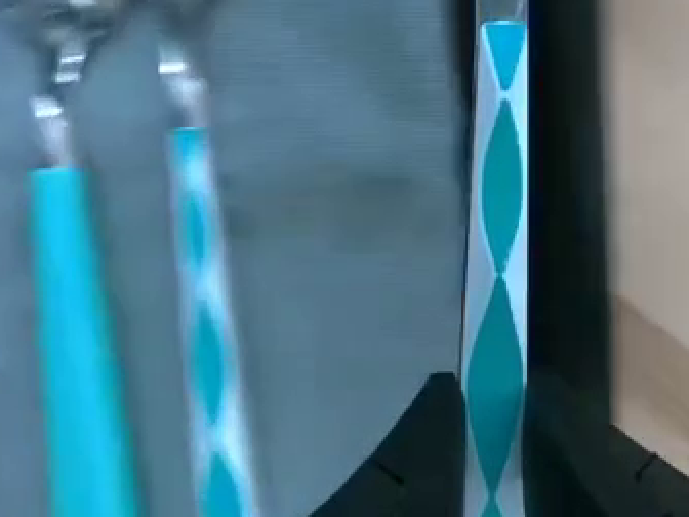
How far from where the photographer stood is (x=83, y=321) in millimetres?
164

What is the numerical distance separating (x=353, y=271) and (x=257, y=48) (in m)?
0.06

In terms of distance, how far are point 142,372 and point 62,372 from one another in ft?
0.06

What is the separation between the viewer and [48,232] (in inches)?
6.44

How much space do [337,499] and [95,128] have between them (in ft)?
0.41

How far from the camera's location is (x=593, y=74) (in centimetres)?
14.4

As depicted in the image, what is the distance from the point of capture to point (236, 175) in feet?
0.52

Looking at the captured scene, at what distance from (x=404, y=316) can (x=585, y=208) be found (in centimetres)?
4.8

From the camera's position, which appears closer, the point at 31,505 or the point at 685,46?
the point at 685,46

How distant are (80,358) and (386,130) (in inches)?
3.47

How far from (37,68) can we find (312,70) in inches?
2.52

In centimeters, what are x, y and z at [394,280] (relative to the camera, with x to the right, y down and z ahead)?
(1.2, 0.5, 15.6)

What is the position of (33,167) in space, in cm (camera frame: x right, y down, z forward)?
(-7.1, -2.1, 16.7)

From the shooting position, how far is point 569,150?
0.14m

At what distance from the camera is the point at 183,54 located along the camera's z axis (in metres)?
0.16

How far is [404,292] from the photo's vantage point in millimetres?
156

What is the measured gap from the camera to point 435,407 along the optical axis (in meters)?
0.09

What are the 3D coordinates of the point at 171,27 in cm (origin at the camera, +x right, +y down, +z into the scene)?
(-3.8, -5.2, 16.1)

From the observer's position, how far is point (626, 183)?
0.503ft
